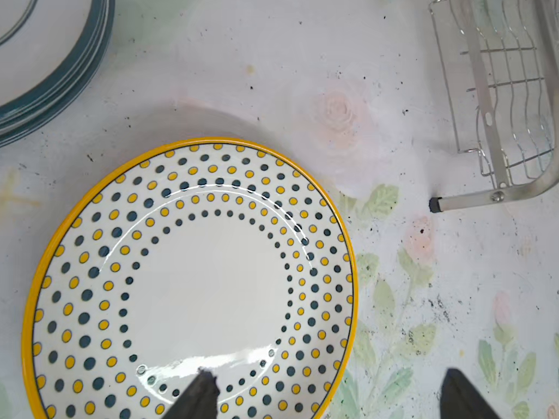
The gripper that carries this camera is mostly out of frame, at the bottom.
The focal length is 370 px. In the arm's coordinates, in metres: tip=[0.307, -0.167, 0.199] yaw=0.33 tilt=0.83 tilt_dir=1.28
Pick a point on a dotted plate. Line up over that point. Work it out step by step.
Dotted plate: pixel (197, 268)
Where the gripper would land: (176, 310)
Gap right in the image ≈ 0.012 m
Gap up in the image ≈ 0.026 m
Image right, in the arm's axes = (cos(yaw), sin(yaw)) = (cos(0.33), sin(0.33)) = (0.946, 0.324)
Image up, in the arm's axes = (-sin(yaw), cos(yaw)) = (-0.324, 0.946)
Move = gap right × image right + gap up × image up = 0.012 × (0.946, 0.324) + 0.026 × (-0.324, 0.946) = (0.003, 0.028) m
Goal = tip + move = (0.307, -0.167) + (0.003, 0.028) = (0.310, -0.139) m
Distance to move = √(0.003² + 0.028²) = 0.028 m
Lined up to begin with (within 0.02 m)? 0.028 ≥ 0.02, so no
